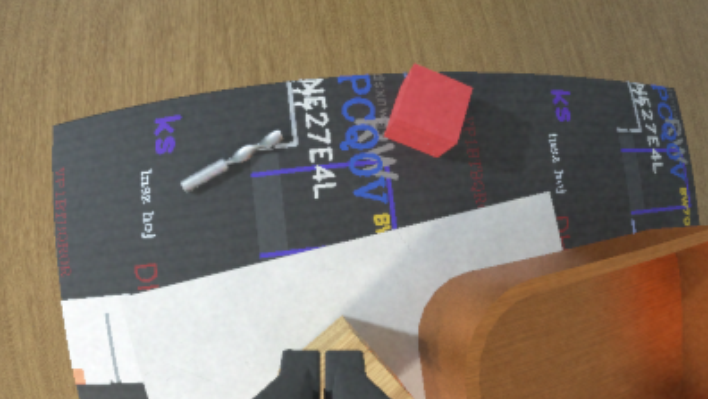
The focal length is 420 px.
gripper line-up move for the drill bit located at (224, 163):
left: 0.066 m and up: 0.023 m
up-down alignment to the bin located at (596, 373), tool frame:
down: 0.130 m
the bin located at (596, 373) lateral side relative to the gripper:
right
lateral gap from the fingertips to the block located at (428, 111):
right: 0.064 m
the surface at (580, 339) lateral displacement relative to the gripper:
right: 0.203 m
required lateral move for the surface at (455, 265):
right
